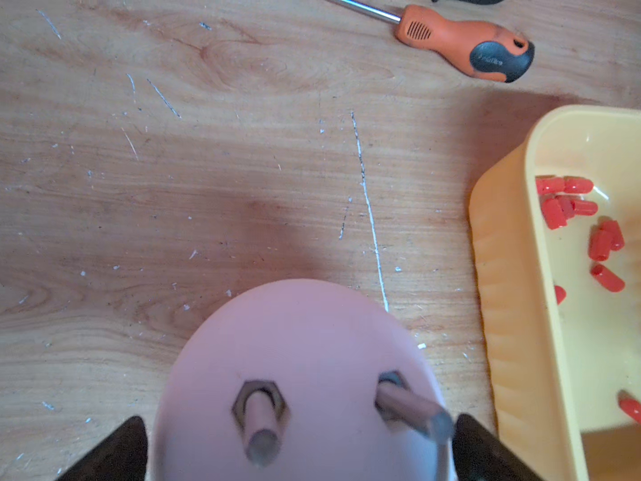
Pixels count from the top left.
Check: the yellow tray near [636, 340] lies to the left of the end effector?
Nope.

Give me the depth of the yellow tray. Give it in mm.
237

